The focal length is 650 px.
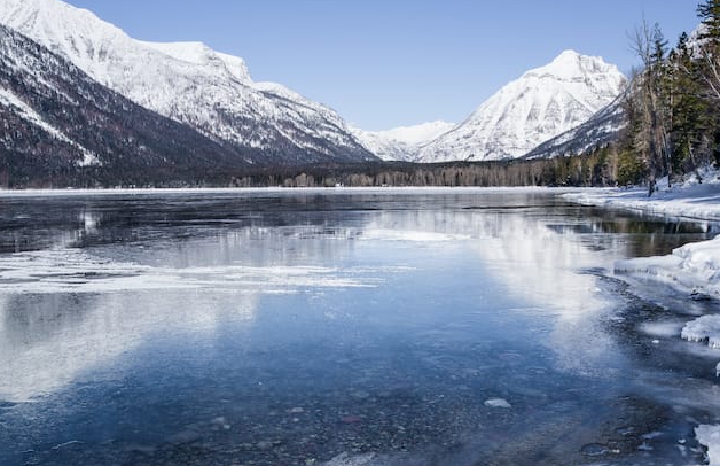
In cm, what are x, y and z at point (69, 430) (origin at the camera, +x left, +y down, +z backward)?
(333, 227, -762)

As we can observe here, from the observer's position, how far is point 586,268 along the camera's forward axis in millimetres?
20114

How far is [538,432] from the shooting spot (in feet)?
23.9

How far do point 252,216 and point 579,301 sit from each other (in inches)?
1508

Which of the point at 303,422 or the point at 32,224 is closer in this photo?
the point at 303,422

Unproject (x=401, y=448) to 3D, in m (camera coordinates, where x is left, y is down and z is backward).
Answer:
(-0.45, 2.31, -6.93)

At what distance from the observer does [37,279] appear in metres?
18.7

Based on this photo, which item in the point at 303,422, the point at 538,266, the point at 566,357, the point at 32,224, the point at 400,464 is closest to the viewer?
the point at 400,464

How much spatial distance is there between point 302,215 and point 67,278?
33452 millimetres

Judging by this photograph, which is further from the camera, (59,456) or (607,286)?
(607,286)

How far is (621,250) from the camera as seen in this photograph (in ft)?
80.6

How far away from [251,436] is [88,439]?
180 centimetres

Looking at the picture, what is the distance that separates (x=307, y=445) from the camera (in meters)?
7.04

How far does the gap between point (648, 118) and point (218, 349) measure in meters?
69.4

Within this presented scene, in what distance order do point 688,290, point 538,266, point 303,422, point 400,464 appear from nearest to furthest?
point 400,464 < point 303,422 < point 688,290 < point 538,266

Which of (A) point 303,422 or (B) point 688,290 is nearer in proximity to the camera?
(A) point 303,422

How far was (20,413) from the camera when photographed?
26.9ft

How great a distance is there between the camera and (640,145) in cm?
7670

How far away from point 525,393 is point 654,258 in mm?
14542

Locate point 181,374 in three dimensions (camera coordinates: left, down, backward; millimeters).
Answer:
(2636, 2104, -9772)

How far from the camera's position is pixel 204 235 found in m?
32.2

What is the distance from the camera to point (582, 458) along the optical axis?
6.54m

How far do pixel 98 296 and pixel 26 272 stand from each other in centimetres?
555
